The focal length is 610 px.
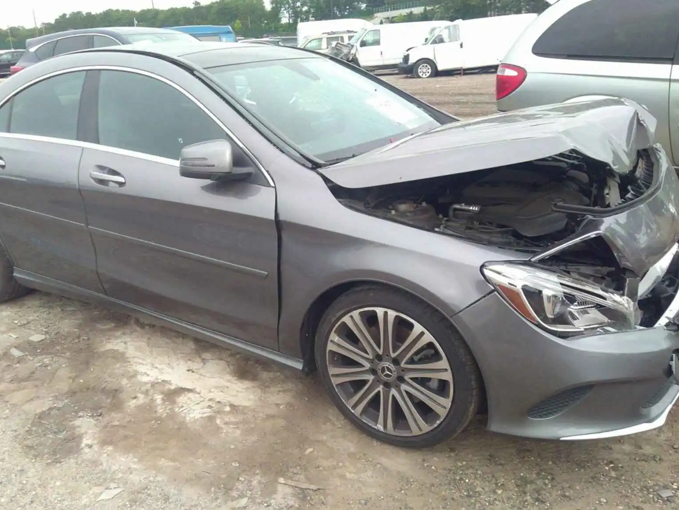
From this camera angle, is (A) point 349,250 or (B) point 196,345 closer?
(A) point 349,250

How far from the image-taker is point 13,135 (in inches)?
144

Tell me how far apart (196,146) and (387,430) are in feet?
4.87

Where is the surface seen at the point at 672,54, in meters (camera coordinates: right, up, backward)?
(2.70, 1.63, -5.15)

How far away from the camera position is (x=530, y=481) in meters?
2.46

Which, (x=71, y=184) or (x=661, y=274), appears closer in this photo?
(x=661, y=274)

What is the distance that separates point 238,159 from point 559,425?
1.74m

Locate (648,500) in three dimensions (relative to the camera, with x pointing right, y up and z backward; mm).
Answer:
(1166, -929, -2327)

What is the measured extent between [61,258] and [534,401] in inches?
107

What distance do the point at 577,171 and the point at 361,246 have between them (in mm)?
1158

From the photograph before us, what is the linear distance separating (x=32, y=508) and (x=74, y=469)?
0.79 ft

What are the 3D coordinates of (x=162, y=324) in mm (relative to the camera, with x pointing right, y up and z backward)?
(-967, -379, -3280)

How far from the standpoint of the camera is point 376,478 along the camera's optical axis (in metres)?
2.49

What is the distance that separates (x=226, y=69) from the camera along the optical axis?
3.16 meters

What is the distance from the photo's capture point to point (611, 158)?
240 cm

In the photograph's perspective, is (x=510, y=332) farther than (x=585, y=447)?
No

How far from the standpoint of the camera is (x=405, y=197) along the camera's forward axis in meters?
2.78

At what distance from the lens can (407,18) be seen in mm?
53058

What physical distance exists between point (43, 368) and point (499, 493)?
2559mm

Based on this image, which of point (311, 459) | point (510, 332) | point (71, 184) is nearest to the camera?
point (510, 332)

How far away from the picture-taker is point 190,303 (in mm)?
3056

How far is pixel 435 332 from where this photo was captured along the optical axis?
2355 mm

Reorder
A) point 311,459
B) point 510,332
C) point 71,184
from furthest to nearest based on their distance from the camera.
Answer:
point 71,184 → point 311,459 → point 510,332
